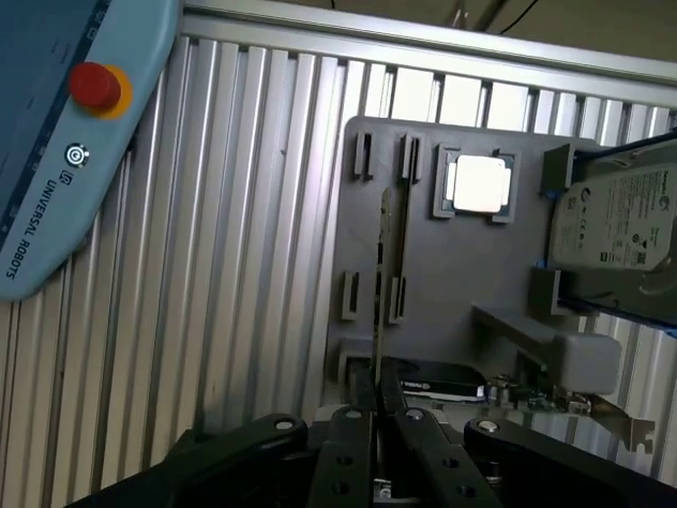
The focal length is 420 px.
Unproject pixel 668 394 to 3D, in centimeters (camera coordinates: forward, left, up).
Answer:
(36.1, -28.8, -12.3)

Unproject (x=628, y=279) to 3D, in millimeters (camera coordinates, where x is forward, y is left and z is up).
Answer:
(247, -171, -15)

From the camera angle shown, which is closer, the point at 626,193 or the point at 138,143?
the point at 626,193

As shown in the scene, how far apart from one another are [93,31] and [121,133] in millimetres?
71

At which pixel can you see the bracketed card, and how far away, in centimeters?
(532, 396), 28.4 centimeters

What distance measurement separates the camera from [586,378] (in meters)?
0.204

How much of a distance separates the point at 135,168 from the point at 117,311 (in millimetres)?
118

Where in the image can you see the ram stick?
(380, 271)

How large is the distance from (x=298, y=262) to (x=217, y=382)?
0.396 feet

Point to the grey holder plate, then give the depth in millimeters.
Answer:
(457, 309), 340 millimeters

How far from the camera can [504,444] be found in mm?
95

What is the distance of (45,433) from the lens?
34.3cm

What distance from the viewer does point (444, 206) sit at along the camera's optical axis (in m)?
0.326

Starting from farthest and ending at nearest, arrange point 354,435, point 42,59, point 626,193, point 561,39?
point 561,39 → point 42,59 → point 626,193 → point 354,435

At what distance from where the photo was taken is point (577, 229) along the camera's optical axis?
11.75 inches

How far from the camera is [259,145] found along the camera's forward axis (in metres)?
0.343

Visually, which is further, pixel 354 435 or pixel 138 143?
pixel 138 143

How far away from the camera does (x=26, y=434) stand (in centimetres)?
34.3

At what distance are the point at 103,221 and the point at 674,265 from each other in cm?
38.6

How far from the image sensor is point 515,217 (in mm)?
339
